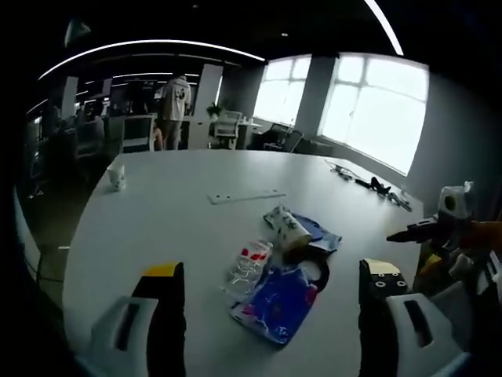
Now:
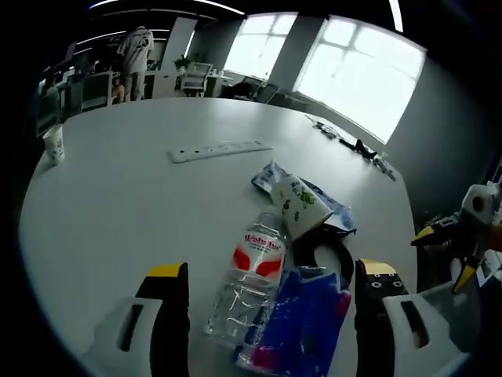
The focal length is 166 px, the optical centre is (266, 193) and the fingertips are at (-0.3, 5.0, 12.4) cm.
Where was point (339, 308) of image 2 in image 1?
[306, 296]
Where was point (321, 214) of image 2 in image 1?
[299, 234]
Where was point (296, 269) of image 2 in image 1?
[280, 267]
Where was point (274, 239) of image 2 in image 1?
[265, 245]
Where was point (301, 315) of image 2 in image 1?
[275, 292]
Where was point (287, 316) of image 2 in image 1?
[266, 293]
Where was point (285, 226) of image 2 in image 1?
[278, 245]
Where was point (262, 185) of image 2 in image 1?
[269, 220]
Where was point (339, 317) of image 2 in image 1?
[306, 303]
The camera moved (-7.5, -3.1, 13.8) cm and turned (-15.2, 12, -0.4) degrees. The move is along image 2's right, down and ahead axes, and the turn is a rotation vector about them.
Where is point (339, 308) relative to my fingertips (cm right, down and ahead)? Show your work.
In image 1: (306, 296)
Lens distortion: too large to triangulate
Estimated depth ~ 15.4 cm
Right of the camera ~ 8.9 cm
Down from the camera ~ 14.1 cm
Offset = (right, down, depth) - fingertips = (8.9, 14.1, 15.4) - (-0.3, 5.0, 12.4) = (9.2, 9.1, 3.0) cm
Is that point where the fingertips would close? no
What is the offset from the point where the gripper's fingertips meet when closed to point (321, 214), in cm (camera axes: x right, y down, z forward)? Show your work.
In image 1: (299, 234)
Lens distortion: small
Corrected for the turn = (299, 234) rotated by (15.2, -12, 0.4) degrees = (263, 189)
Disparity in x = 263 - 321 = -58 px
Pixels from centre = 263 - 266 = -3 px
Depth = (focal length * move right - pixels from centre * move ahead) / disparity = (166 * (-7.5) - (-3) * 13.8) / (-58) = (-1245 - (-41.4)) / (-58) = -1203.6 / (-58) = 20.8 cm
Right of the camera ~ 7.2 cm
Down from the camera ~ 2.7 cm
Offset = (right, down, depth) - fingertips = (7.2, 2.7, 20.8) - (-0.3, 5.0, 12.4) = (7.5, -2.3, 8.4) cm
Is that point where the fingertips would close? no
